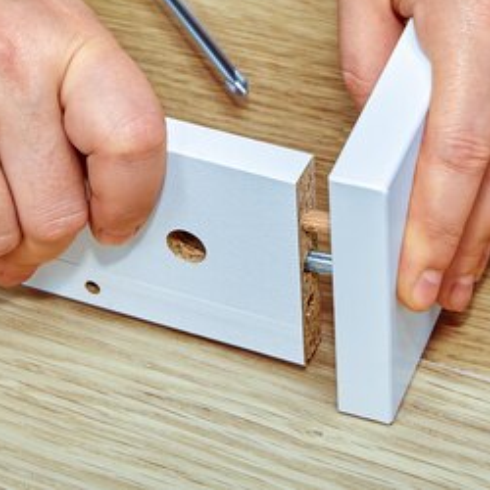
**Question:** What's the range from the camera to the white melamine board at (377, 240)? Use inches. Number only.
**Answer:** 26.9

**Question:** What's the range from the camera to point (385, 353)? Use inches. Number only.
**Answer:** 27.8

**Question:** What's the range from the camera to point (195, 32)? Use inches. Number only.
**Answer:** 32.2

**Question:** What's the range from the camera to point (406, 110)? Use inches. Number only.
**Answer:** 27.4

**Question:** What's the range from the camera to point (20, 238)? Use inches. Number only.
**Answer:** 28.3

